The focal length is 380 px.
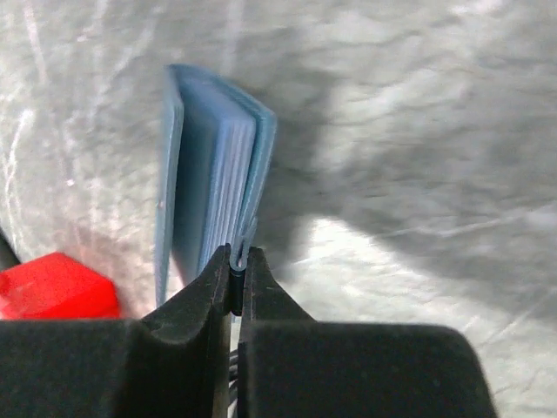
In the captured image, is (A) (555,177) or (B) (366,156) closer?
(A) (555,177)

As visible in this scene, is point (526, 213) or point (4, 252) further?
point (4, 252)

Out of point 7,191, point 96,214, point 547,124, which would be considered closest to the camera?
point 547,124

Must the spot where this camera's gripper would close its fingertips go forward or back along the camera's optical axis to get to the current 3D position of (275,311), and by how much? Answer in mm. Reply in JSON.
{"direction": "back", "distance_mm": 66}

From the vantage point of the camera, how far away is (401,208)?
0.144 m

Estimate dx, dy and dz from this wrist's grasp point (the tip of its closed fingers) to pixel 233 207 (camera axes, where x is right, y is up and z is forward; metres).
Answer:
(-0.003, 0.019, 0.002)

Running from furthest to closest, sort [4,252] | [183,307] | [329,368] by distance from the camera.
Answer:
[4,252] > [183,307] > [329,368]

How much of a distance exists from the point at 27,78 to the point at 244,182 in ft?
0.868

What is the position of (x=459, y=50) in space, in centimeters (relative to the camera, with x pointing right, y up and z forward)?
(5.5, 4.8, 11.8)

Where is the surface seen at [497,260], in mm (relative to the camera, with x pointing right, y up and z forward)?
(73, -17, 130)

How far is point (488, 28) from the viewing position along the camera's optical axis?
0.369ft

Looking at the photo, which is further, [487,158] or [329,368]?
[487,158]

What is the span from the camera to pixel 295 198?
0.172 meters

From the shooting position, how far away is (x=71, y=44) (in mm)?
243

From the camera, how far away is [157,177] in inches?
9.03

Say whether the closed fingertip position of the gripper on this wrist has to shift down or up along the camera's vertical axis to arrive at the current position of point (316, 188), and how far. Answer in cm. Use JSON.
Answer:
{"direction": "up", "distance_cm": 2.7}

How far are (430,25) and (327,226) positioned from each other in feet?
0.276

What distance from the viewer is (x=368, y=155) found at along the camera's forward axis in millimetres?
146

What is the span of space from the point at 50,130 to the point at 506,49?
1.038ft

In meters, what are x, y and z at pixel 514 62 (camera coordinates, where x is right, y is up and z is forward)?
(0.068, 0.042, 0.111)

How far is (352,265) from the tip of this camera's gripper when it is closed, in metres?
0.049

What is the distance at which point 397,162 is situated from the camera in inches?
5.51

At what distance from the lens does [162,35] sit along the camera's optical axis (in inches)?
7.51

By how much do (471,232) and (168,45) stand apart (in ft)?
0.537

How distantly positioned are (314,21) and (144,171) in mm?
145

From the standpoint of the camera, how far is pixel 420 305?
0.152 meters
